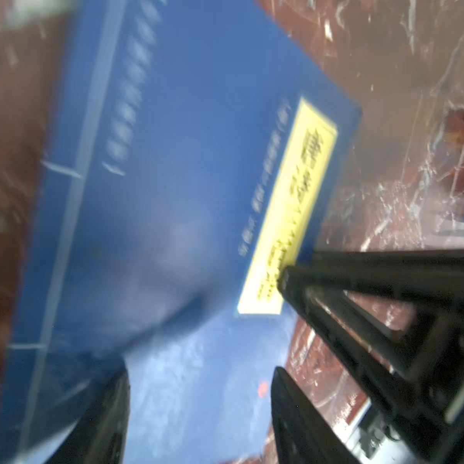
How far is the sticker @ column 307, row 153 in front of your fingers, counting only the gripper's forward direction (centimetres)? 7.0 centimetres
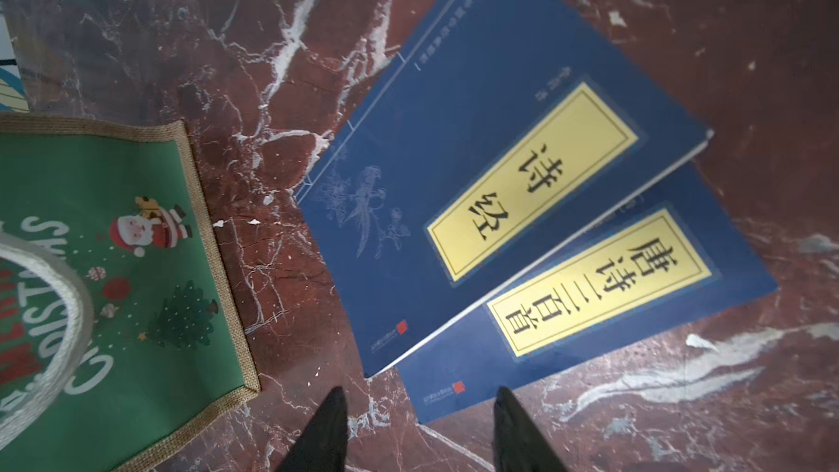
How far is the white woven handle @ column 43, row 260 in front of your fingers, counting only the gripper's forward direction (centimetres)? 8.6 centimetres
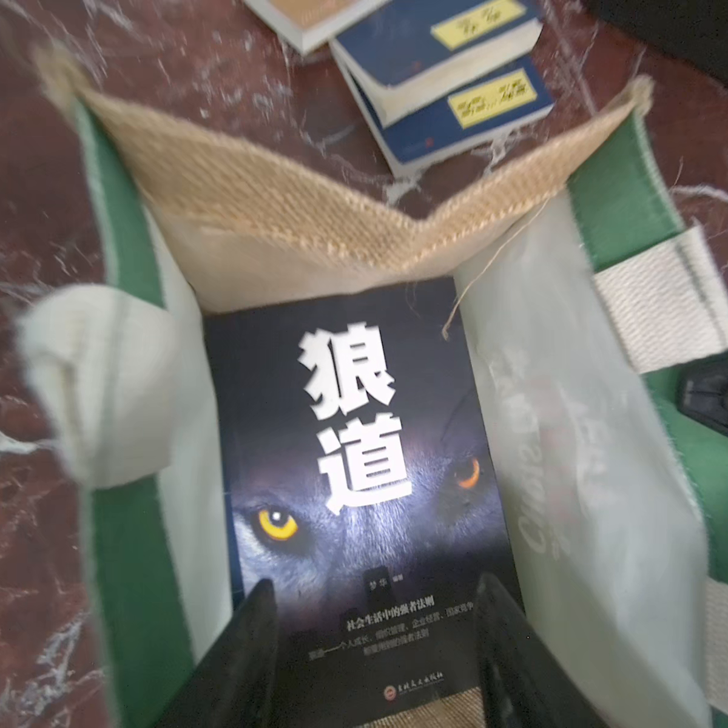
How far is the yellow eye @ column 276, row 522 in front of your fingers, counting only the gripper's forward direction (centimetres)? 9.5 centimetres
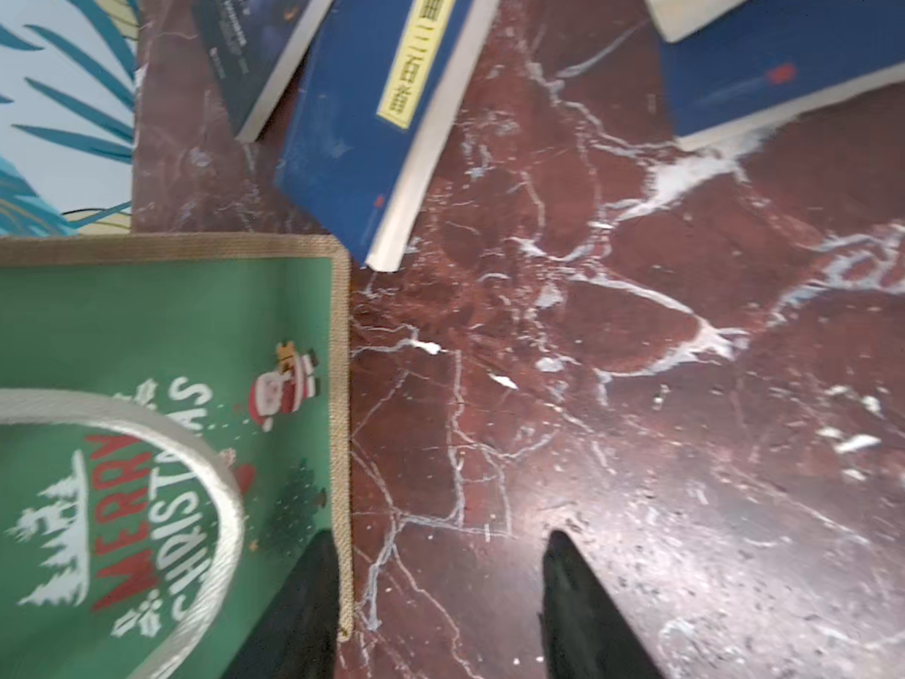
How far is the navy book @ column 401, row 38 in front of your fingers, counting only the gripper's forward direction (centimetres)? 25.4 centimetres
